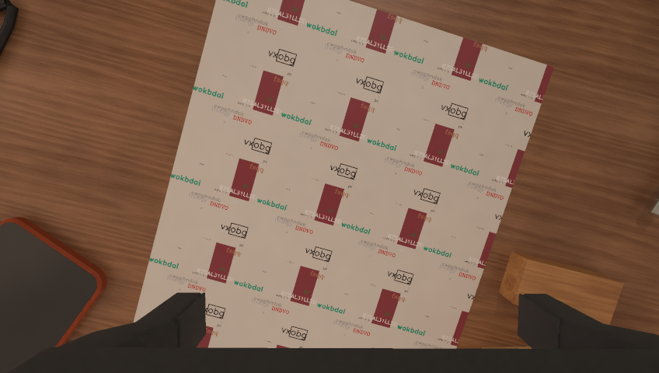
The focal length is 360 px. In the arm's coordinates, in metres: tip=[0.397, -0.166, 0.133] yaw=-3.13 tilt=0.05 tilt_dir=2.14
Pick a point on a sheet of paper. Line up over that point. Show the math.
Sheet of paper: at (339, 177)
Going straight down, the gripper lands at: (341, 236)
Offset right in the image ≈ -0.002 m
Offset up in the image ≈ 0.038 m
Image right, in the arm's axes = (cos(yaw), sin(yaw)) = (cos(-3.13), sin(-3.13)) = (-1.000, -0.012)
Image up, in the arm's axes = (-sin(yaw), cos(yaw)) = (0.012, -1.000)
Move = offset right * image right + offset up * image up = -0.002 * (-1.000, -0.012) + 0.038 * (0.012, -1.000) = (0.002, -0.038) m
Target = tip + move = (0.397, -0.166) + (0.002, -0.038) = (0.399, -0.204) m
Distance to move = sqrt(0.002^2 + (-0.038)^2) = 0.038 m
Lined up already (within 0.02 m)? 0.038 >= 0.02, so no
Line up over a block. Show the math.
Block: at (561, 285)
Going straight down, the gripper lands at: (341, 236)
Offset right in the image ≈ 0.134 m
Offset up in the image ≈ -0.026 m
Image right, in the arm's axes = (cos(yaw), sin(yaw)) = (cos(-3.13), sin(-3.13)) = (-1.000, -0.012)
Image up, in the arm's axes = (-sin(yaw), cos(yaw)) = (0.012, -1.000)
Move = offset right * image right + offset up * image up = 0.134 * (-1.000, -0.012) + (-0.026) * (0.012, -1.000) = (-0.134, 0.024) m
Target = tip + move = (0.397, -0.166) + (-0.134, 0.024) = (0.263, -0.142) m
Distance to move = sqrt((-0.134)^2 + 0.024^2) = 0.136 m
Lined up already (within 0.02 m)? 0.136 >= 0.02, so no
